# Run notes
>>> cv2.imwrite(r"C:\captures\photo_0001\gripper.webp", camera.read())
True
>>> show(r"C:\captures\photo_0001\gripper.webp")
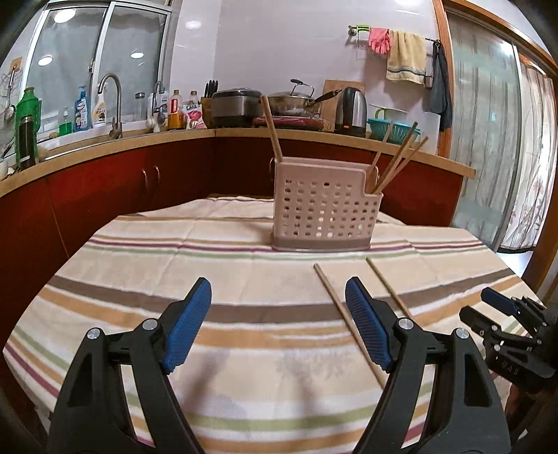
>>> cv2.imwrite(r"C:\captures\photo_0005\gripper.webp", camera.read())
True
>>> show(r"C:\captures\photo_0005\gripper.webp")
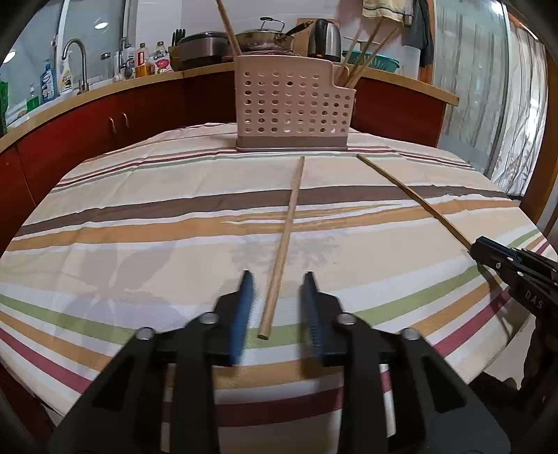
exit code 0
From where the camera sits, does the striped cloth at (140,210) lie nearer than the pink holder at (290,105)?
yes
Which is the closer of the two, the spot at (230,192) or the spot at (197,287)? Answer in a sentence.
Of the spot at (230,192) and the spot at (197,287), the camera is closer to the spot at (197,287).
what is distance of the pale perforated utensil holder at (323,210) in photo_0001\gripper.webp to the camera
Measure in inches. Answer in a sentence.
Seen from the camera, the pale perforated utensil holder at (323,210) in photo_0001\gripper.webp lies at a depth of 13.0 in.
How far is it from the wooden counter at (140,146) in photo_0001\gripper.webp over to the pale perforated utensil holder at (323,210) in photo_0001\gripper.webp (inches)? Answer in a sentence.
The 3D distance between the wooden counter at (140,146) in photo_0001\gripper.webp and the pale perforated utensil holder at (323,210) in photo_0001\gripper.webp comes to 26.5 in.
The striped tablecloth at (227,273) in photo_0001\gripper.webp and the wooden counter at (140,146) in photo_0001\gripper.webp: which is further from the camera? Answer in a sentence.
Of the pair the striped tablecloth at (227,273) in photo_0001\gripper.webp and the wooden counter at (140,146) in photo_0001\gripper.webp, the one farther out is the wooden counter.
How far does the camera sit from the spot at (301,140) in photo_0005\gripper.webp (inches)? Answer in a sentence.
The z-distance from the camera to the spot at (301,140) in photo_0005\gripper.webp is 12.1 in.
